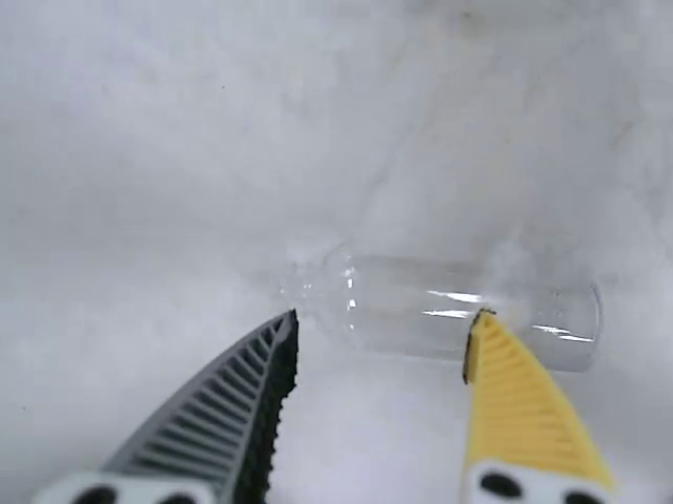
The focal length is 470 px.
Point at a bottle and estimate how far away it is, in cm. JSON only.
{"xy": [410, 307], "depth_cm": 19.3}
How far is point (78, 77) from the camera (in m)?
0.173
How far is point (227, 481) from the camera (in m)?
0.076
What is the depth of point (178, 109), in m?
0.176
